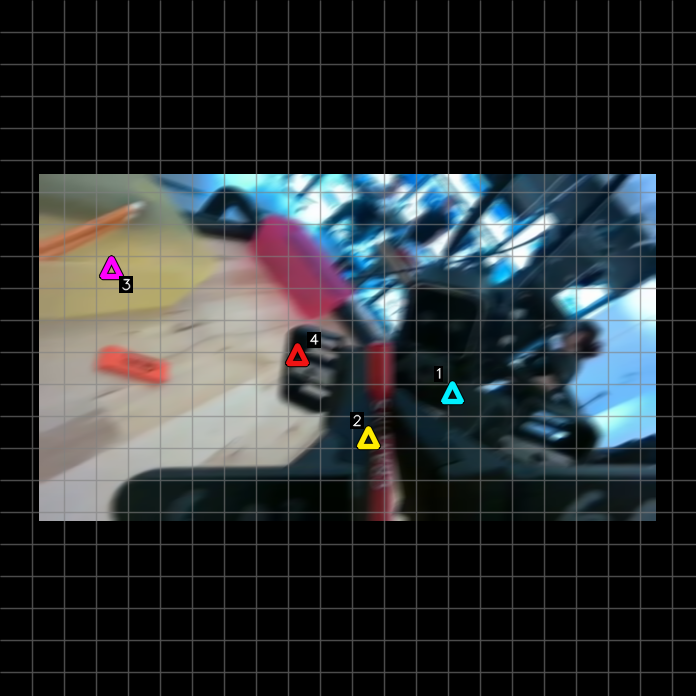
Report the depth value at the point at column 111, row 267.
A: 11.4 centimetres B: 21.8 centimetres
B
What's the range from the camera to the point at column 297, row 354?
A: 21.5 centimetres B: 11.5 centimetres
A
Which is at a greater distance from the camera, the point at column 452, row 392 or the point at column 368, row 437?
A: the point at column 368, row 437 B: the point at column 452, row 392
B
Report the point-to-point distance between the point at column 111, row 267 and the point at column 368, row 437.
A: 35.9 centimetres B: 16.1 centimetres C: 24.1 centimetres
C
